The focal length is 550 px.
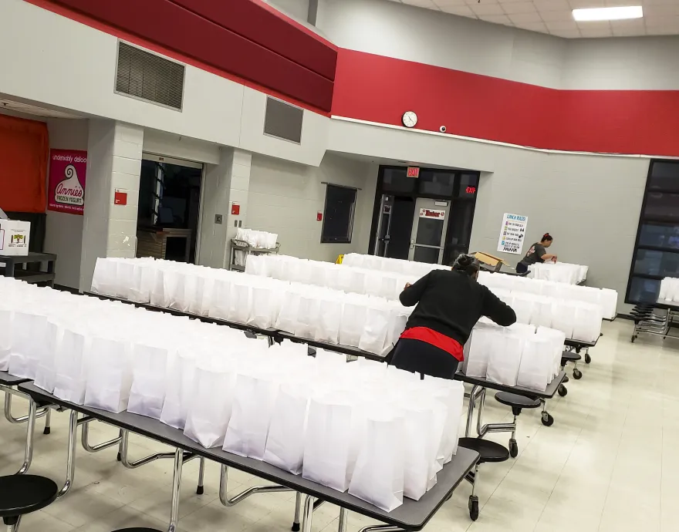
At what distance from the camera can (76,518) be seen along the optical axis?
2525 millimetres

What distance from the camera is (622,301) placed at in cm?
1047

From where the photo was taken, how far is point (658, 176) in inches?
399

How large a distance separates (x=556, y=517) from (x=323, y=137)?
8.02 meters

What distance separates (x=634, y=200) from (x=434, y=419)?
10.0 metres

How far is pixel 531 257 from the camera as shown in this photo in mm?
9586

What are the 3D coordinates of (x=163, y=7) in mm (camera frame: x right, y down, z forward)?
(-2087, -3078, 6527)

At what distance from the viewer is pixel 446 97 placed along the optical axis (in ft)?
34.0

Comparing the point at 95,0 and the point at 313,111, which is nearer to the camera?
the point at 95,0

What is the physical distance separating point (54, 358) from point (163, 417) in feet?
1.96

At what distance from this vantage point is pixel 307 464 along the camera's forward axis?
5.99 ft

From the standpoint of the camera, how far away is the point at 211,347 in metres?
2.38

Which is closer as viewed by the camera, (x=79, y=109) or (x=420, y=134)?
(x=79, y=109)

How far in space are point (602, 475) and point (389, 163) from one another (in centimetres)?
887

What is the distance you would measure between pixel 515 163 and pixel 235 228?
568cm

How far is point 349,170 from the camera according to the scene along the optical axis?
37.8ft

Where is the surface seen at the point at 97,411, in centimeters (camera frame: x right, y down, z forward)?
(-96, 58, 217)

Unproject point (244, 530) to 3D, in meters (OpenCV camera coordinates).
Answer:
(-0.45, 1.24, 2.58)

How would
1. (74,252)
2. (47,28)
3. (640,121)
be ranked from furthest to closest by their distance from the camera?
1. (640,121)
2. (74,252)
3. (47,28)

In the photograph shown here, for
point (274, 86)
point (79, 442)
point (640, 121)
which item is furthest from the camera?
point (640, 121)

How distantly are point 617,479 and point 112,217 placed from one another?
559 centimetres

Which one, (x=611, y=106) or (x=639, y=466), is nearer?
(x=639, y=466)

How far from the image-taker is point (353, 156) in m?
11.1
